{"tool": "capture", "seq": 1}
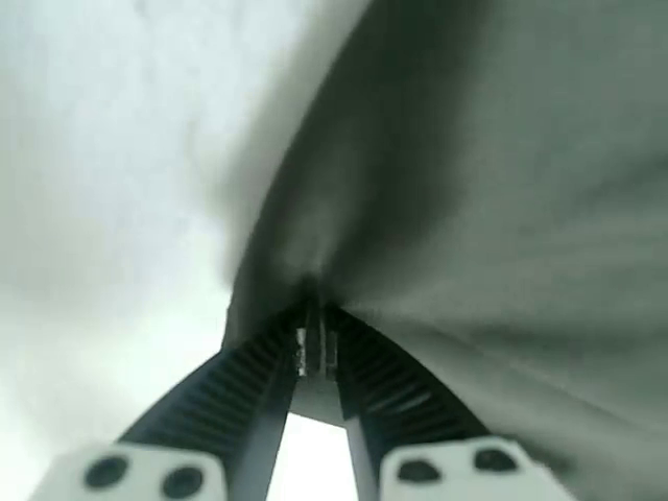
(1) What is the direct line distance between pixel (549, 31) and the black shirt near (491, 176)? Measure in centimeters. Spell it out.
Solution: Three centimetres
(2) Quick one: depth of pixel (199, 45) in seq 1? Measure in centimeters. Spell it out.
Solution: Eleven centimetres
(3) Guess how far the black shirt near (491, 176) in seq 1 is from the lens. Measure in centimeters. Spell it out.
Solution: Twelve centimetres
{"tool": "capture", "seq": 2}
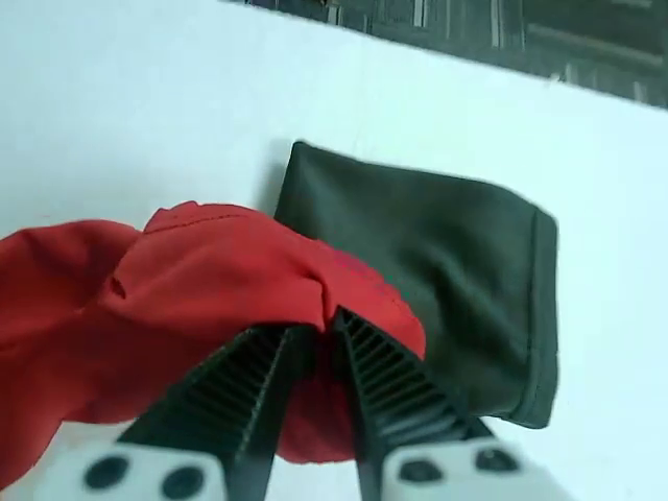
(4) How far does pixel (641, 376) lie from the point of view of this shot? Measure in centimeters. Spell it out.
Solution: Thirty-three centimetres
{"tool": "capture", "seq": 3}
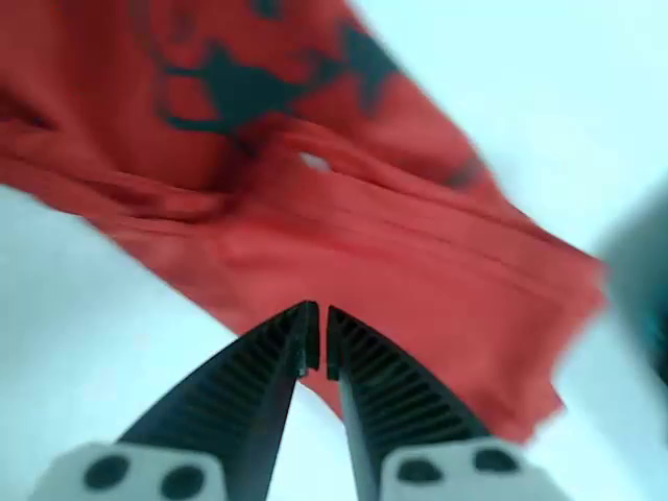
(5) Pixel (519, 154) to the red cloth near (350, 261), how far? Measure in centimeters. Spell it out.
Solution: Seven centimetres
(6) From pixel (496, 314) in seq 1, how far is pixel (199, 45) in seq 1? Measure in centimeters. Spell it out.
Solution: Ten centimetres
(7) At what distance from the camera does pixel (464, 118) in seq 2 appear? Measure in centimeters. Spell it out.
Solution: Thirty-six centimetres
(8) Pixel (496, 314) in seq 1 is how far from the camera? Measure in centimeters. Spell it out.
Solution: Fourteen centimetres
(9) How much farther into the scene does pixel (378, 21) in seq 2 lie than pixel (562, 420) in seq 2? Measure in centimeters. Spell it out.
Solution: Eighty-seven centimetres
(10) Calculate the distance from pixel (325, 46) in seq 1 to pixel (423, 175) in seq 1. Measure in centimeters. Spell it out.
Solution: Four centimetres
